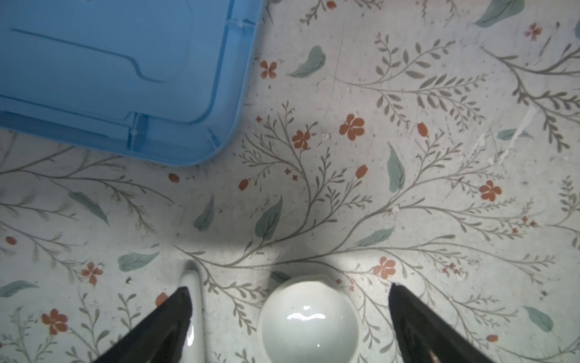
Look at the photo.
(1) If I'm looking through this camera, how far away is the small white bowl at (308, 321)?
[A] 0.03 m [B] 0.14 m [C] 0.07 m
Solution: B
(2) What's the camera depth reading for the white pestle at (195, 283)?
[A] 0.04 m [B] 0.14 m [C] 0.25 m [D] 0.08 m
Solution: B
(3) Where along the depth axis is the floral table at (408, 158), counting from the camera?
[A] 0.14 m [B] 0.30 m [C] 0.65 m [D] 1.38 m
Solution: A
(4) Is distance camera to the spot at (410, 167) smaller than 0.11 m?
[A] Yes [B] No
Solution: B
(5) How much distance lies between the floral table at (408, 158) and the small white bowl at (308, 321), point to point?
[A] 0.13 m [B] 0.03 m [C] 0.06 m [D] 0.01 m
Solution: A
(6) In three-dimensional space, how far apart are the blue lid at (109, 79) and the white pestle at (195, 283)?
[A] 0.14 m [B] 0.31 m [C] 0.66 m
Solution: A
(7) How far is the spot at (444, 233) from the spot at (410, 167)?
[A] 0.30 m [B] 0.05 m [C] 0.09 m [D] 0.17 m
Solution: B
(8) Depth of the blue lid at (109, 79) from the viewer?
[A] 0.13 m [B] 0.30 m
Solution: A
